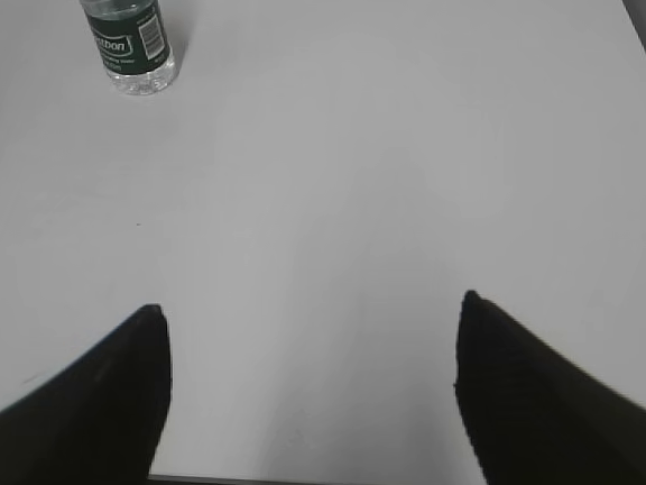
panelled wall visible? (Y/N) N
